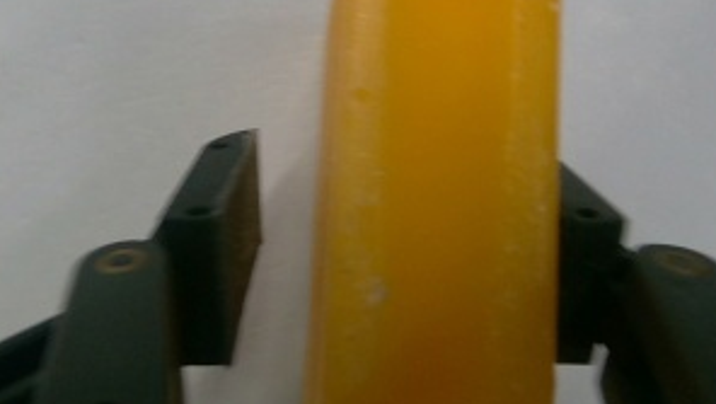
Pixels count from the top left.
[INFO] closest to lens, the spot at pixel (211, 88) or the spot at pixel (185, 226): The spot at pixel (185, 226).
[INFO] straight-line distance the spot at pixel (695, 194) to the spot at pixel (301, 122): 10.6 centimeters.
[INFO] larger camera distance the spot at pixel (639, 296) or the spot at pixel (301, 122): The spot at pixel (301, 122).
